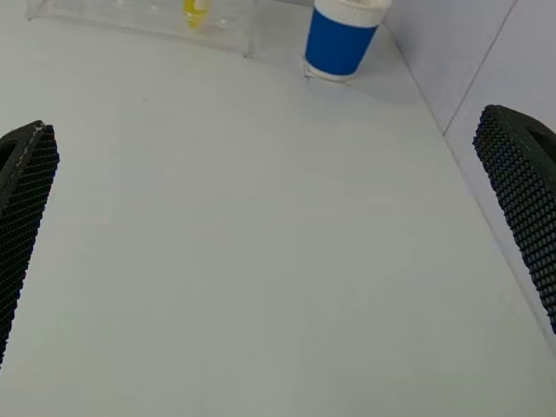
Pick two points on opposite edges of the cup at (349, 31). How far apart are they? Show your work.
Real span ≈ 6.3 cm
Edge pixels: (311, 21), (372, 37)
Span in the image = sqrt((372 - 311)^2 + (37 - 21)^2) = 63 px
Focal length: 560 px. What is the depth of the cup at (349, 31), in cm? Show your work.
Distance from the camera = focal length * real span / span in the image = 560 * 6.3 / 63 = 56.0 cm
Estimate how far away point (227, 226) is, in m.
0.395
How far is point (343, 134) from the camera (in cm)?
51.8
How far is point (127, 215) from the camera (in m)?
0.386
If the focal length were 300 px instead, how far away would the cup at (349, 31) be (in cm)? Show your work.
Distance from the camera = focal length * real span / span in the image = 300 * 6.3 / 63 = 30.0 cm
